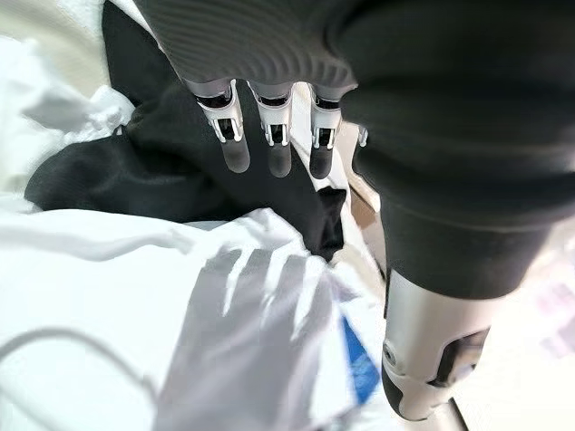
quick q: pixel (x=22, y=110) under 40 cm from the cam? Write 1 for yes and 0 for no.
1
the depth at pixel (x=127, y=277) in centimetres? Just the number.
15.3
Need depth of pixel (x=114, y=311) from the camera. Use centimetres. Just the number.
14.6
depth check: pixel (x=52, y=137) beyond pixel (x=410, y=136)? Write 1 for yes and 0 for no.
1
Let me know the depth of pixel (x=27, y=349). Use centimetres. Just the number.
12.1
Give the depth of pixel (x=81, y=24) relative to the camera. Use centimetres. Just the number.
29.0
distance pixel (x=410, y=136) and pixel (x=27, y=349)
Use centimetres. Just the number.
16.8
